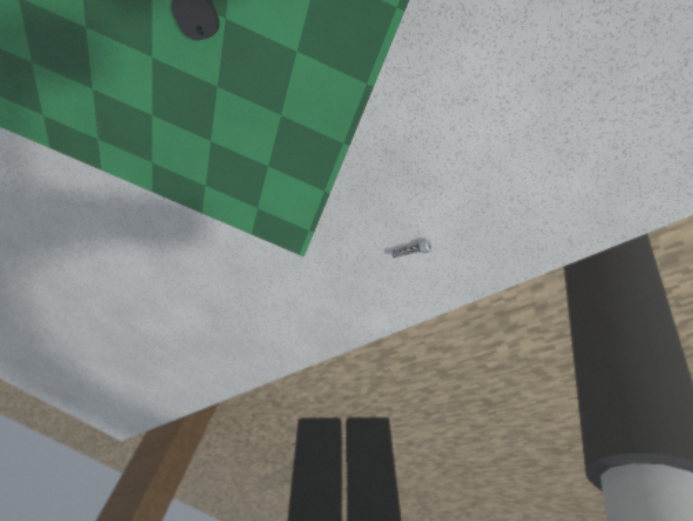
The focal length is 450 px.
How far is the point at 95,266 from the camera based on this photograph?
1.211 ft

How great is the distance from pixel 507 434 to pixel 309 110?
1.839 meters

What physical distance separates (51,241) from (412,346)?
1275mm

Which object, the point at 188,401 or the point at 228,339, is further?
the point at 188,401

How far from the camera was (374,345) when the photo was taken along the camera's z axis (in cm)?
156.4

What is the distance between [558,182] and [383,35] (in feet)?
0.346

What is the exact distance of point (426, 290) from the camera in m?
0.290

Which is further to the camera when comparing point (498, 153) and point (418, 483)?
point (418, 483)

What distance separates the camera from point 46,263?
1.266ft

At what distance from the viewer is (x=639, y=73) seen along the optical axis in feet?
0.570

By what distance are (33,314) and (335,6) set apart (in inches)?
17.78

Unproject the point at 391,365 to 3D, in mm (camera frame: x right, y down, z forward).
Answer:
(163, 378, 1628)

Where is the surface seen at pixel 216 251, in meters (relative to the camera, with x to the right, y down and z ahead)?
(-0.090, -0.006, 0.316)

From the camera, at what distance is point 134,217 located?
0.312 m

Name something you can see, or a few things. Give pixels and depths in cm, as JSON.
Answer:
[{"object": "bolt", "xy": [415, 248], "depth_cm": 26.0}]

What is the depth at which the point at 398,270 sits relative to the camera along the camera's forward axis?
0.931 ft

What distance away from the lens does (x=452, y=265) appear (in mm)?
269

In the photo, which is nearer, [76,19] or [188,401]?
[76,19]
